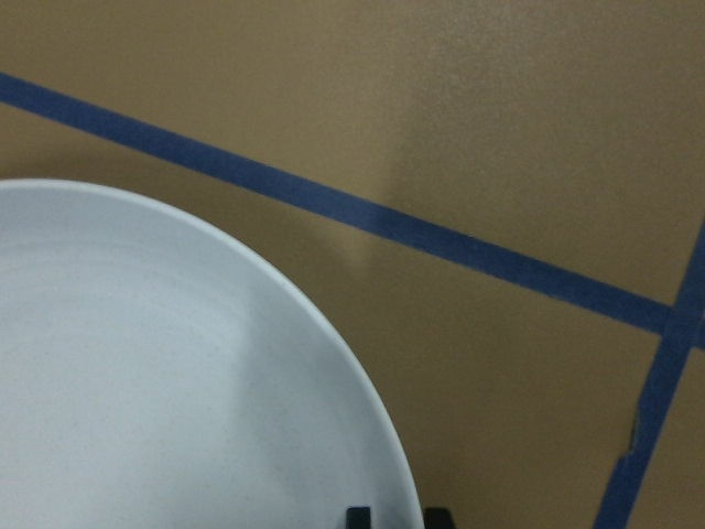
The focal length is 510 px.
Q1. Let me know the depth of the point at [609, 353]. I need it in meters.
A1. Depth: 0.163 m.

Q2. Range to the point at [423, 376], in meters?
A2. The depth is 0.166 m.

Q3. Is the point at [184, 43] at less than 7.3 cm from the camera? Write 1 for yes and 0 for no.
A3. 0

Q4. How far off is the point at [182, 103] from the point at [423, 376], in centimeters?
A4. Estimated: 12.1 cm.

